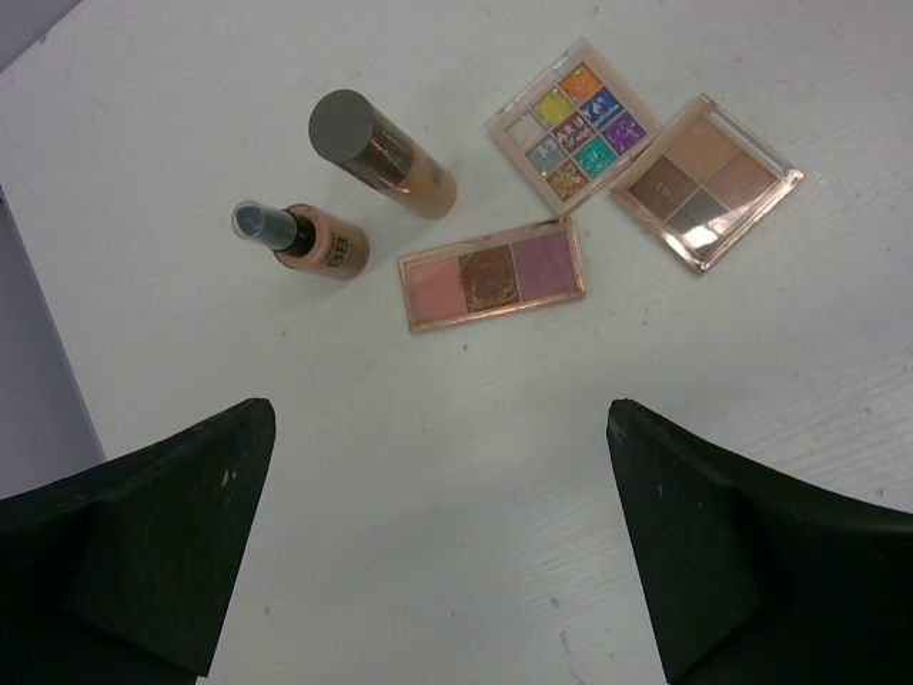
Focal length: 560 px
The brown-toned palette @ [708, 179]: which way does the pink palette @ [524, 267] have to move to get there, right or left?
right
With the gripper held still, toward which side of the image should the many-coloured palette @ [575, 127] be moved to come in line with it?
left
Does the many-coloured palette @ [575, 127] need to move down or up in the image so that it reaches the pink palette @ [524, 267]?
down
